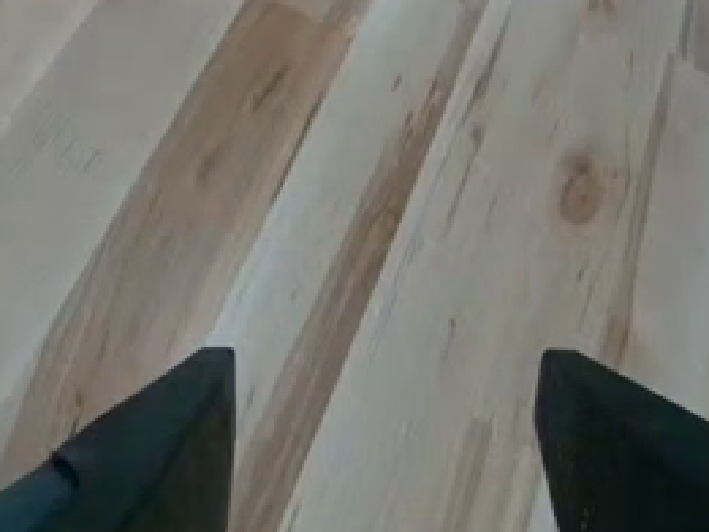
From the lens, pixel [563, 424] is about 99 mm away.
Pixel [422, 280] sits 308 mm from the camera.
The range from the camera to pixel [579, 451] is 94 mm.
